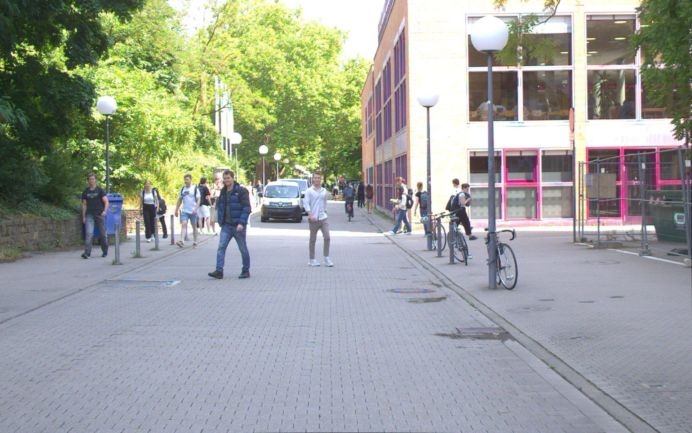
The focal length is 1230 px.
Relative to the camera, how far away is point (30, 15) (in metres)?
27.3

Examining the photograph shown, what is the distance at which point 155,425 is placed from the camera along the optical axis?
26.2 ft

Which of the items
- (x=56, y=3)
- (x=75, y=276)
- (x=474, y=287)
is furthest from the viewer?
(x=56, y=3)

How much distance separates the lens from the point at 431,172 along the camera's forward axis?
42.9m

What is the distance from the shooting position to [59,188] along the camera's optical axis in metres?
31.5

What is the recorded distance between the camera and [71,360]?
11.0 metres

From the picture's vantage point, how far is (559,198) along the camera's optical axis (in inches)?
1699

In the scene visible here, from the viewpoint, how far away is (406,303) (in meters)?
16.6

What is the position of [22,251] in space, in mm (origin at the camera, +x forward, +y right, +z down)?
(26438, -6880, 835)

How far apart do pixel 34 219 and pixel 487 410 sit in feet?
72.2

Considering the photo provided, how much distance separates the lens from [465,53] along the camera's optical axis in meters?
42.8

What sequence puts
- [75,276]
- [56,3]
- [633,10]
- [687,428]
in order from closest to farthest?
[687,428] < [75,276] < [56,3] < [633,10]

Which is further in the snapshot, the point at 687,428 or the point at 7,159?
the point at 7,159

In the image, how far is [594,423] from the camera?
8.13 m

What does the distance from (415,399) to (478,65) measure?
3459 centimetres

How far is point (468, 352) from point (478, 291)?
6473mm

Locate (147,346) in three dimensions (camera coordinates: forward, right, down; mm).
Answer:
(11951, -1902, 1293)

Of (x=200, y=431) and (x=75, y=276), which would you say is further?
(x=75, y=276)

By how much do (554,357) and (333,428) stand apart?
3.70 metres

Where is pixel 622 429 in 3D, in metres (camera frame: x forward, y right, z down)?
(7.96, 1.80, 1.39)

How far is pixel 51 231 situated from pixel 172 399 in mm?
21769

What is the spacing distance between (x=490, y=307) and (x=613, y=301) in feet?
5.33

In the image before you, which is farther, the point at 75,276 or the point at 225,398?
the point at 75,276
